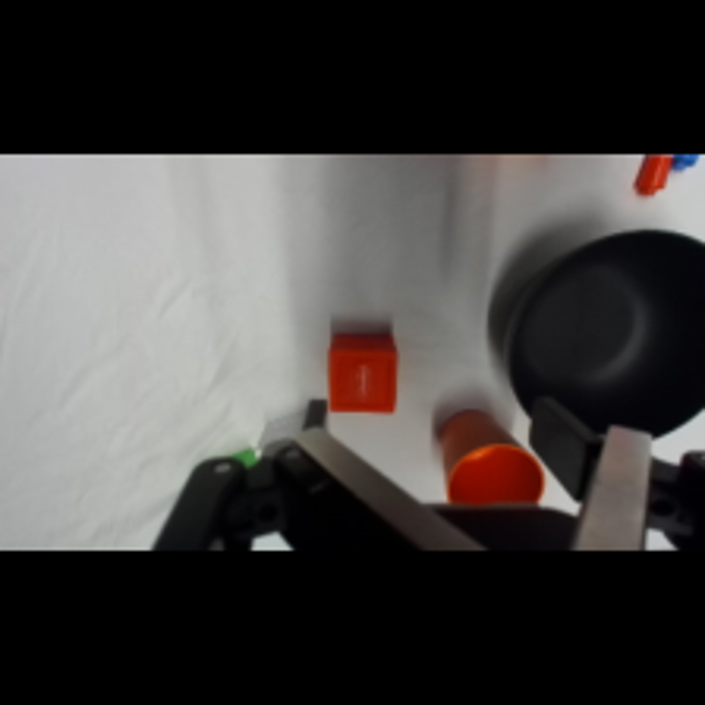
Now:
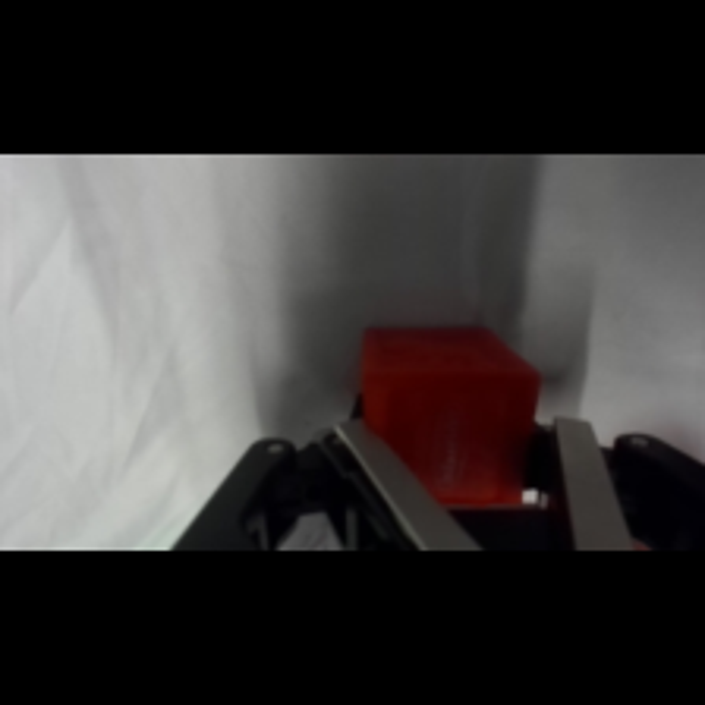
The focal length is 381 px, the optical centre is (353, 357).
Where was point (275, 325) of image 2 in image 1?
[284, 329]
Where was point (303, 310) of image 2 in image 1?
[298, 323]
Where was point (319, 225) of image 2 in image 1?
[307, 286]
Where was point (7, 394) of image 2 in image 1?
[151, 356]
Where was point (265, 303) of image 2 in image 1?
[280, 319]
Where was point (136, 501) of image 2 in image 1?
[208, 415]
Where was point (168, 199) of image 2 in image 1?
[240, 271]
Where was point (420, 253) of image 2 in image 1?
[351, 300]
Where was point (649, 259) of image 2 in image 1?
[453, 308]
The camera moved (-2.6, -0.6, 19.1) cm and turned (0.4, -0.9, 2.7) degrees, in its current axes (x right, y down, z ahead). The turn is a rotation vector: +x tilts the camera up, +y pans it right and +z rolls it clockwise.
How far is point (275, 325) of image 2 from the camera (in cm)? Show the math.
Match in image 1: (284, 329)
Lens distortion: small
With the camera's turn undone = (284, 329) rotated by (-0.4, 0.9, -2.7) degrees = (289, 335)
Disparity in x = 289 − 275 = 14 px
Pixels from centre = 289 − 353 = -64 px
Depth = (focal length × move right − pixels from centre × move ahead) ÷ disparity = (381 × (-2.6) − (-64) × 19.1) ÷ 14 = (-990.6 − (-1222.4)) ÷ 14 = 231.8 ÷ 14 = 16.6 cm
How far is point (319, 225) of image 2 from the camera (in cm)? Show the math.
Match in image 1: (307, 286)
Lens distortion: small
With the camera's turn undone = (307, 286) rotated by (-0.4, 0.9, -2.7) degrees = (310, 291)
Disparity in y = 291 − 225 = 66 px
Pixels from centre = 291 − 357 = -66 px
Depth = (focal length × move down − pixels from centre × move ahead) ÷ disparity = (381 × (-0.6) − (-66) × 19.1) ÷ 66 = (-228.6 − (-1260.6)) ÷ 66 = 1032 ÷ 66 = 15.6 cm
